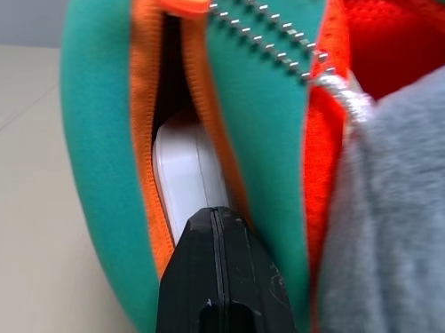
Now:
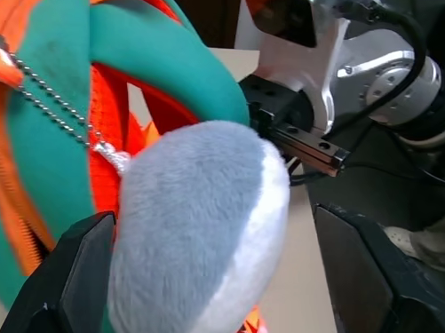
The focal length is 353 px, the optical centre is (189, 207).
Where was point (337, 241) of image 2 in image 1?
on the gripper
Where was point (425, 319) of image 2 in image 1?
on the gripper
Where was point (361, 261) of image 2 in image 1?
on the gripper
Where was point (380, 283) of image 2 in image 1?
on the gripper
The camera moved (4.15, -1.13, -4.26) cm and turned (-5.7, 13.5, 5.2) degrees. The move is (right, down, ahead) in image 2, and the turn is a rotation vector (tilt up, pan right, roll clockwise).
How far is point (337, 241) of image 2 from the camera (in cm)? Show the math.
In image 1: it moves with the camera, so can't triangulate
Depth by eye ≈ 10.2 cm
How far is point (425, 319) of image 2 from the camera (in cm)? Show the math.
In image 1: it moves with the camera, so can't triangulate
Depth by eye ≈ 6.9 cm
